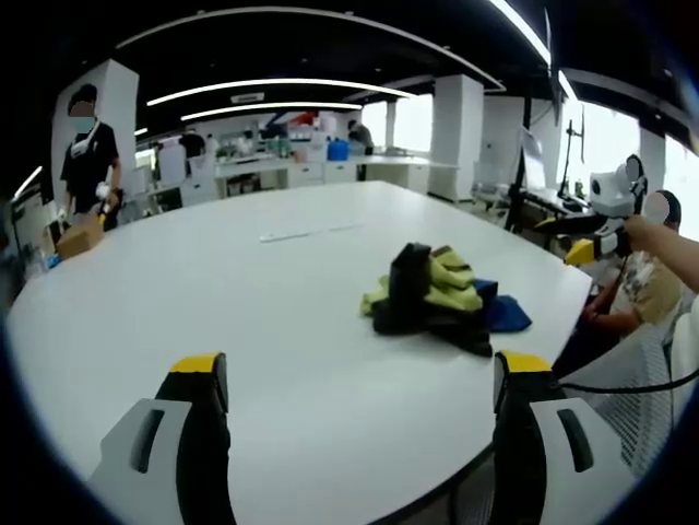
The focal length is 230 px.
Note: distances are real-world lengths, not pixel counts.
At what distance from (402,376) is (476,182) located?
3693 mm

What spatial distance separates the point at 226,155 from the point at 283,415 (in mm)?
5594

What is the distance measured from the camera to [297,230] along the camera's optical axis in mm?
607

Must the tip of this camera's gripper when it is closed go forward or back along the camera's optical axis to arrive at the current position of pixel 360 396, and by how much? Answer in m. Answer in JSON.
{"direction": "forward", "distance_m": 0.090}

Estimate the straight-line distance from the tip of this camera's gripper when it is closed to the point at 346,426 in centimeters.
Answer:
12.7

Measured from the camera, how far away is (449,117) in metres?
3.630

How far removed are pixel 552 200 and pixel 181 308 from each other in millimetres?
1083

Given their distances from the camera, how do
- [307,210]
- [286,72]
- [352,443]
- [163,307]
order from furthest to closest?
[286,72]
[307,210]
[163,307]
[352,443]

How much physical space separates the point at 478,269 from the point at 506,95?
5264 millimetres

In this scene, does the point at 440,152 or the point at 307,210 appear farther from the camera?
the point at 440,152

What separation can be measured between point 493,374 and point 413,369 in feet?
0.346

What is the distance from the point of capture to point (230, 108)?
464.1 centimetres

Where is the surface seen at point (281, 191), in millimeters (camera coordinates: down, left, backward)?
(-315, 373, -1037)

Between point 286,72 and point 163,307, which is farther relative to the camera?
point 286,72

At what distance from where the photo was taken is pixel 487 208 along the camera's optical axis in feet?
10.009

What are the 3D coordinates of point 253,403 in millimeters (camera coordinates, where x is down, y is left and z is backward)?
(155, 112, -193)

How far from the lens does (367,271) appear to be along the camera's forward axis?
0.438 meters

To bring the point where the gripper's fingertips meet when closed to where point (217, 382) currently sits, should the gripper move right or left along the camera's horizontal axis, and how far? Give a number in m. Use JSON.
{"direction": "left", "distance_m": 0.057}

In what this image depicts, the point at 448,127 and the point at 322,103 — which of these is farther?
the point at 322,103

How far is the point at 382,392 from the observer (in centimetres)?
22.0

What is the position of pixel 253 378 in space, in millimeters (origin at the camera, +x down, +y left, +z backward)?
(139, 121, -221)

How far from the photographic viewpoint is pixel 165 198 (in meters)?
2.033

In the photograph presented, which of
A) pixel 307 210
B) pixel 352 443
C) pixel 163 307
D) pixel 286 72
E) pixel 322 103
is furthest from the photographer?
pixel 322 103

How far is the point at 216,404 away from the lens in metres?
0.062

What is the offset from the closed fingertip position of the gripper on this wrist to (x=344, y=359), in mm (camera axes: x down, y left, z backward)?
(71, 15, -136)

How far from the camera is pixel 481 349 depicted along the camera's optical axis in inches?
10.08

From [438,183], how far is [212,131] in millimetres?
5969
